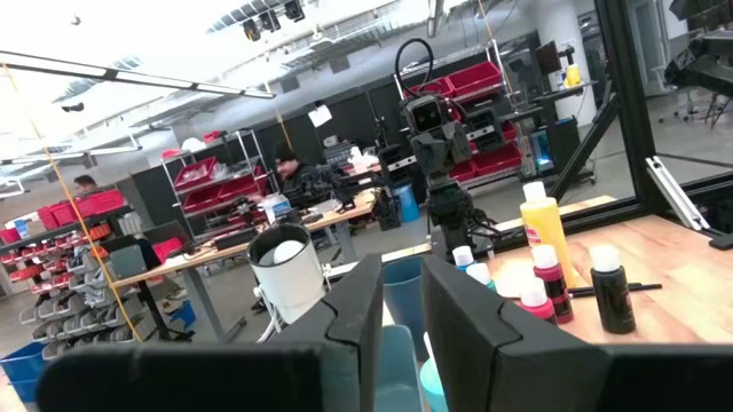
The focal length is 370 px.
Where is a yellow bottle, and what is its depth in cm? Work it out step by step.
Pixel: (541, 212)
Edge pixels: (529, 240), (562, 232)
Span in the image = sqrt((562 - 529)^2 + (240 - 232)^2) = 34 px
Real span ≈ 4.5 cm
Depth = focal length * real span / span in the image = 370 * 4.5 / 34 = 49.0 cm
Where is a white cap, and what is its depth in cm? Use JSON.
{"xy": [543, 251], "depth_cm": 45.8}
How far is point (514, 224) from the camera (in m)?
0.85
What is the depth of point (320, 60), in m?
4.68
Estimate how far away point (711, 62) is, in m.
0.70
